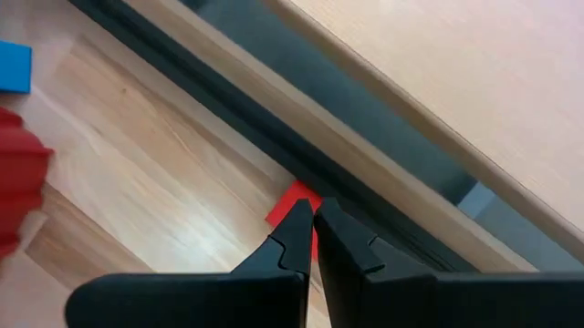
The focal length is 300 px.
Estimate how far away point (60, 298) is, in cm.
19.2
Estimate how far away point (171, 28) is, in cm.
18.0
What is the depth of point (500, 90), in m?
0.139
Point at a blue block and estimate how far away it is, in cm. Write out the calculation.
Location: (15, 53)
Edges: (15, 44), (15, 92)
Size in pixels = 92 - 44 = 48 px
Physical size: about 3.1 cm
Depth = focal length * physical size / size in pixels = 300 * 3.1 / 48 = 19.4 cm
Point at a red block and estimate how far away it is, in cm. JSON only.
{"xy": [298, 191], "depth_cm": 17.7}
